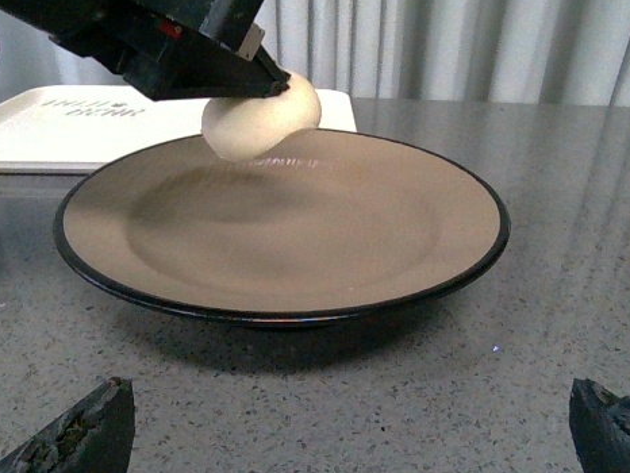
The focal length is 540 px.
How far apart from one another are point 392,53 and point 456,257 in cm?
50.4

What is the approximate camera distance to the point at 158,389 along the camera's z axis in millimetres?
222

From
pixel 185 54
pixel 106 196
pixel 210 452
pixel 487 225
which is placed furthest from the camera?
pixel 106 196

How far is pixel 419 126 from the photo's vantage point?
60.0 cm

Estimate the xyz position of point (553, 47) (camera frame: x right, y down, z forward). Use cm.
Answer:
(29.5, -23.3, 69.1)

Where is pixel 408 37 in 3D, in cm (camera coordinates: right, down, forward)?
(11.6, -24.6, 68.6)

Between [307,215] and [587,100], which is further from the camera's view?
[587,100]

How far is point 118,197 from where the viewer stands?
11.33 inches

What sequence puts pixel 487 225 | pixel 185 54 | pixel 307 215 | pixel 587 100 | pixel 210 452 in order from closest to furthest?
pixel 210 452
pixel 185 54
pixel 487 225
pixel 307 215
pixel 587 100

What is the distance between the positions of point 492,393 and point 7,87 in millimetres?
772

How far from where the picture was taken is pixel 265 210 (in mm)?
333

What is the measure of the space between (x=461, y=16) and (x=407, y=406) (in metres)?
0.566

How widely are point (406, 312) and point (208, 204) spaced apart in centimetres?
13.6

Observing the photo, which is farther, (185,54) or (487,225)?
(487,225)

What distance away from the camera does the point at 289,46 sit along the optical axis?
0.687 m

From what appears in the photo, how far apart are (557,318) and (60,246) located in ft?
0.795

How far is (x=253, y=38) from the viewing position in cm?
24.2

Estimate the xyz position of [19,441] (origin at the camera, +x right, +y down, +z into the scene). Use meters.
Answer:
(-0.113, 0.078, 0.195)

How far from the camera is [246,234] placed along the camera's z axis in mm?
311

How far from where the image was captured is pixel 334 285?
270 mm

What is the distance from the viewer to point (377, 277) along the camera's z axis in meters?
0.271

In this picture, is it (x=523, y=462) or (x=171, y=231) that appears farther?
(x=171, y=231)

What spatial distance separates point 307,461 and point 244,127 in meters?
0.184
